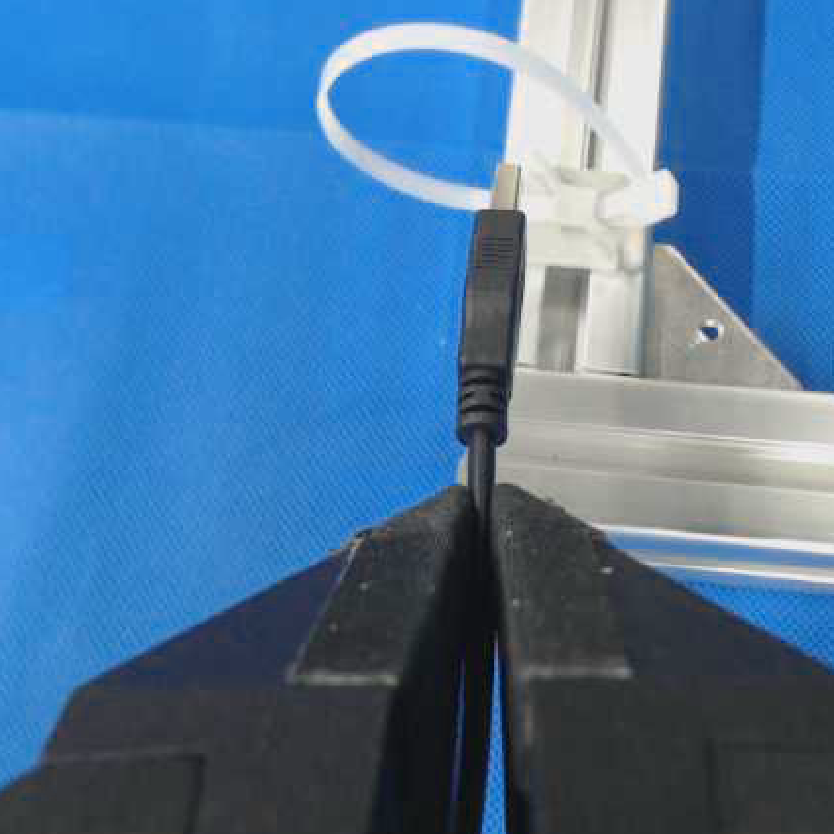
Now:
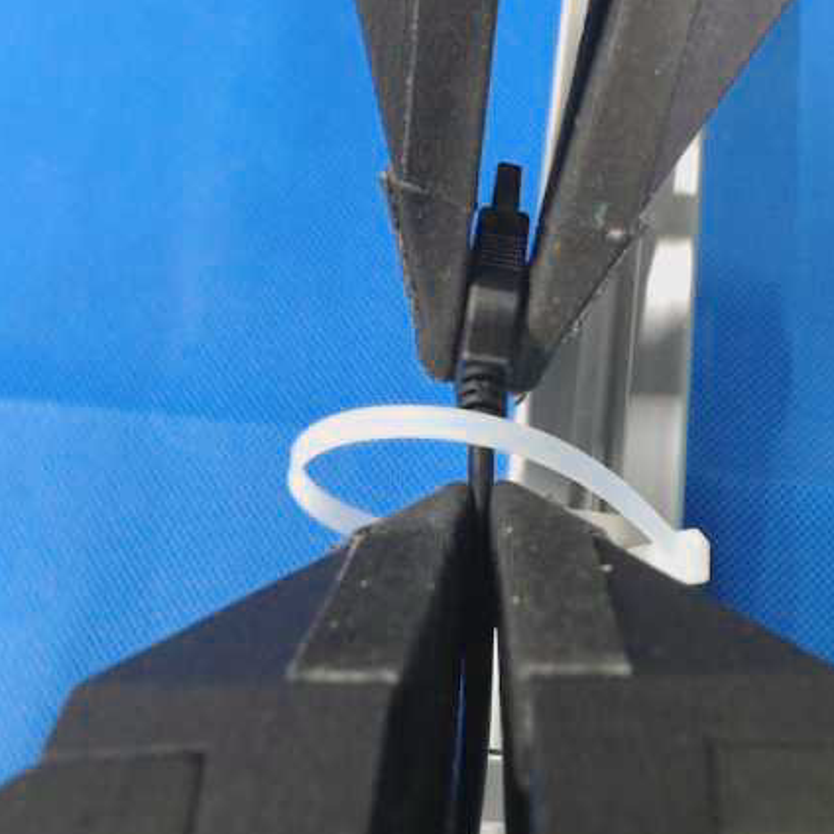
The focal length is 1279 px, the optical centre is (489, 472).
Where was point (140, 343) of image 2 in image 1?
[185, 65]
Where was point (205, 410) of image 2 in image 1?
[245, 121]
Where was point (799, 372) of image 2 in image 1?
[776, 79]
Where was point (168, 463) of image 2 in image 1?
[213, 166]
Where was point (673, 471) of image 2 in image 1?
[657, 138]
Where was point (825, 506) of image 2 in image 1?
[796, 192]
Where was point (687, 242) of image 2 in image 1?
out of view
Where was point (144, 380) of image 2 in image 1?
[190, 97]
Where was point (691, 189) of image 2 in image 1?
out of view
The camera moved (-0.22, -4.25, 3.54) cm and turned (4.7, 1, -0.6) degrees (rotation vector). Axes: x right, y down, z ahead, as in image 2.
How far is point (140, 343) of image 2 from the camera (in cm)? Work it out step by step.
Match in image 1: (185, 65)
Lens distortion: small
Corrected for the turn = (185, 65) rotated by (-4.7, -1, 0.6) degrees = (172, 173)
Parallax in y = 173 - 343 = -170 px
Pixels from centre = 173 - 472 = -299 px
Depth = (focal length * move down - pixels from centre * move ahead) / parallax = (1279 * (-4.25) - (-299) * 3.54) / (-170) = (-5435.75 - (-1058.46)) / (-170) = -4377.29 / (-170) = 25.7 cm
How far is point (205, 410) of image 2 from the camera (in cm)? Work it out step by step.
Match in image 1: (245, 121)
Lens distortion: small
Corrected for the turn = (245, 121) rotated by (-4.7, -1, 0.6) degrees = (230, 228)
Parallax in y = 228 - 410 = -182 px
Pixels from centre = 228 - 472 = -244 px
Depth = (focal length * move down - pixels from centre * move ahead) / parallax = (1279 * (-4.25) - (-244) * 3.54) / (-182) = (-5435.75 - (-863.76)) / (-182) = -4571.99 / (-182) = 25.1 cm
